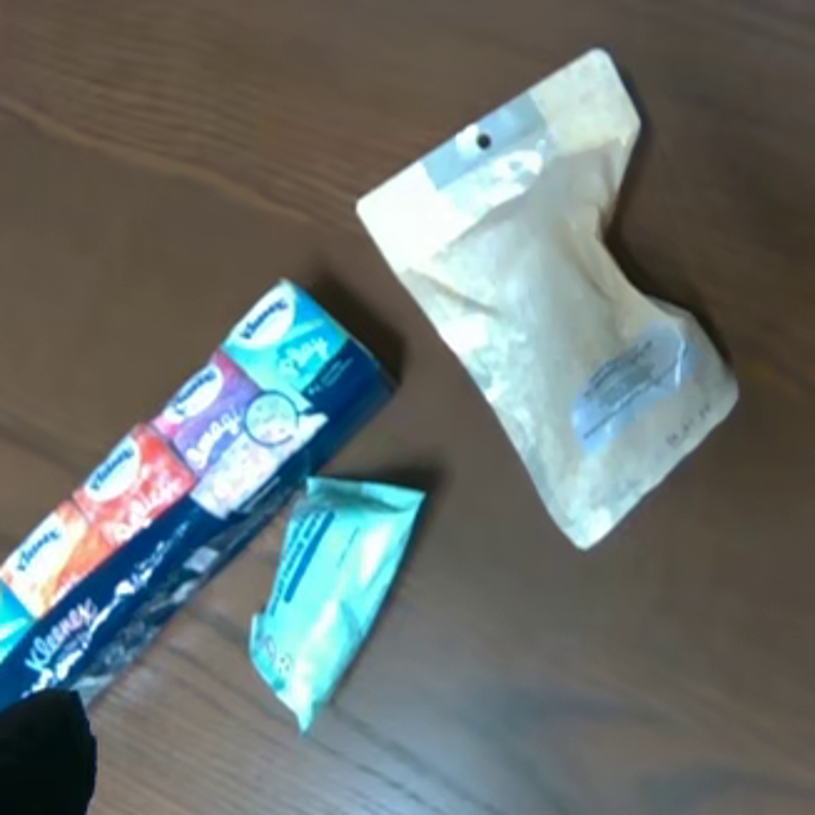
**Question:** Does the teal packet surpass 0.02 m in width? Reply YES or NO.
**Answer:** YES

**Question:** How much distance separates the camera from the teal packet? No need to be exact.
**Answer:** 0.39 m

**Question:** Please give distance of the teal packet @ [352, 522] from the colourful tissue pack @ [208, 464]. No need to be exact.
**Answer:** 0.08 m

